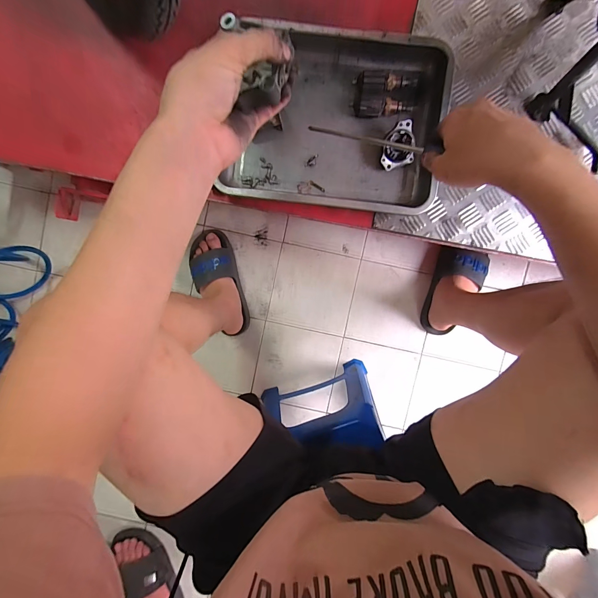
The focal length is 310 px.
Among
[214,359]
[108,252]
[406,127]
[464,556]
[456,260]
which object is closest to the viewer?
[108,252]

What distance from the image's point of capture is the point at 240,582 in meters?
0.232

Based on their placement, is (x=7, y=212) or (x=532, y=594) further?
(x=7, y=212)

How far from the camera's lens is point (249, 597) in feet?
0.766

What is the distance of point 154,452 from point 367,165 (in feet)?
1.787

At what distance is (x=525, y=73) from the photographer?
0.553 metres

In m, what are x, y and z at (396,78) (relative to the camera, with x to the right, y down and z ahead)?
(0.167, -0.380, 0.529)

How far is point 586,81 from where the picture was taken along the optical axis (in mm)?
548

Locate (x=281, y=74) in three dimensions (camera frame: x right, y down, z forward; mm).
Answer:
(-14, -180, 246)

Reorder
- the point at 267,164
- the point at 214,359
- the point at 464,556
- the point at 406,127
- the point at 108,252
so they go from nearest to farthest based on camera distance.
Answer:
the point at 108,252, the point at 464,556, the point at 406,127, the point at 267,164, the point at 214,359

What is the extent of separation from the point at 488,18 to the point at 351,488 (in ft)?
2.589

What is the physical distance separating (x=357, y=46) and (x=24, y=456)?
0.690 meters

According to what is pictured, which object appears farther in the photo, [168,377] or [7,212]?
[7,212]

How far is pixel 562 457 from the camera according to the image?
0.286 metres

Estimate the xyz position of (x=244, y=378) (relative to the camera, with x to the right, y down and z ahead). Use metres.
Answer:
(-0.140, 0.205, 0.791)

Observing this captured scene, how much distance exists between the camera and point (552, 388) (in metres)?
0.288

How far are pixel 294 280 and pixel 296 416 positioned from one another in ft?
1.132

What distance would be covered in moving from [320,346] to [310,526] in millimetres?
498

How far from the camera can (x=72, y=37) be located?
57.3cm

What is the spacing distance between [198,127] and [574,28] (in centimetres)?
73.6

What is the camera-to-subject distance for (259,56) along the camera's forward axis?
0.716ft

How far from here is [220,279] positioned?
2.291ft

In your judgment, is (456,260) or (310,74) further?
(456,260)
